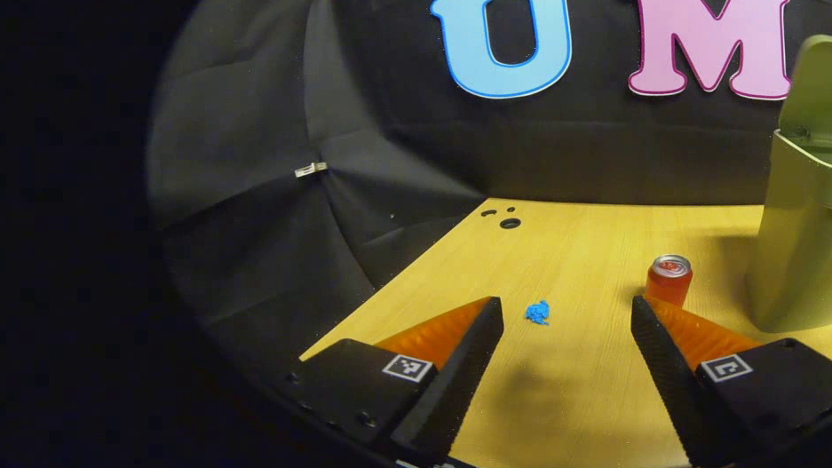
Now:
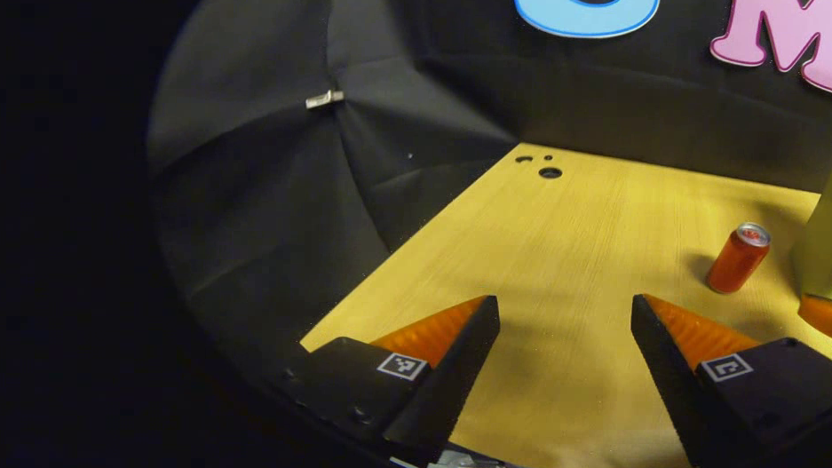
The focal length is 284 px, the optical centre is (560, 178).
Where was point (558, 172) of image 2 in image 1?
[518, 222]
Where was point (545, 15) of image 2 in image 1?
[477, 81]
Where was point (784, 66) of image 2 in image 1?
[709, 85]
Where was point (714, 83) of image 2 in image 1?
[642, 118]
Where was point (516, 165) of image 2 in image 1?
[481, 219]
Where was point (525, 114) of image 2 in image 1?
[486, 172]
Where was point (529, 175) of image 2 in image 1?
[492, 226]
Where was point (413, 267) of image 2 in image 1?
[386, 310]
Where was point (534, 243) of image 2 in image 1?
[484, 288]
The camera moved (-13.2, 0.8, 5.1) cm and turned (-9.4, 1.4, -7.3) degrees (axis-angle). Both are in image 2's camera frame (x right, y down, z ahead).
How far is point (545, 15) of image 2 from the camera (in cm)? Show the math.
Match in image 1: (477, 81)
Lens distortion: too large to triangulate
Depth by eye ≈ 49.7 cm
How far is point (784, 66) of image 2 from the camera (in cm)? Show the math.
Match in image 1: (709, 85)
Lens distortion: too large to triangulate
Depth by eye ≈ 39.7 cm
